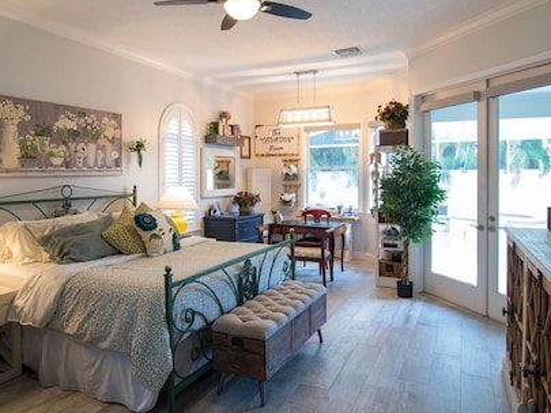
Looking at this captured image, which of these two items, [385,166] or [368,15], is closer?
[368,15]

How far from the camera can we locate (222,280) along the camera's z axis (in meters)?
2.97

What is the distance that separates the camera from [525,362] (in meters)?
2.24

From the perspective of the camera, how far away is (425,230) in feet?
15.3

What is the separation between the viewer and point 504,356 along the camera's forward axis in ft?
11.0

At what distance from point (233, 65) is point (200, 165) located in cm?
155

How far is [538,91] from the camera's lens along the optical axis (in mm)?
3730

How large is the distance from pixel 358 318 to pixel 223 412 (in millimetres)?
2027

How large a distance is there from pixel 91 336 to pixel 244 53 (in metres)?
3.69

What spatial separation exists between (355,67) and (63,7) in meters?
3.80

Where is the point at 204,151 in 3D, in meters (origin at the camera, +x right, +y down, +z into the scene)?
(-1.11, -0.86, 6.16)

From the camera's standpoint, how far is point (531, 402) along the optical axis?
2025 millimetres

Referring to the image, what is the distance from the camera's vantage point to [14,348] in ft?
9.62

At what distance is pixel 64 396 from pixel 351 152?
5.62 metres

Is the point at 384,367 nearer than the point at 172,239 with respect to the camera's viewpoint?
Yes

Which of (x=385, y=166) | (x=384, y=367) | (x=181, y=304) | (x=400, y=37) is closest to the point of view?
(x=181, y=304)

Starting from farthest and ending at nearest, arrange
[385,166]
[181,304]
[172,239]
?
[385,166]
[172,239]
[181,304]

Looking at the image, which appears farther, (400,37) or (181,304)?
(400,37)

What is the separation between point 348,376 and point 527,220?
233 cm

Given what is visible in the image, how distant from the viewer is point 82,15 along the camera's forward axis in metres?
3.60

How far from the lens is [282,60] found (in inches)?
207

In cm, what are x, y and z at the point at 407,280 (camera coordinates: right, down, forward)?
(157, 88, 496)

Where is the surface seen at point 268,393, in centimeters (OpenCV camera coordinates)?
(-5, 127, 280)
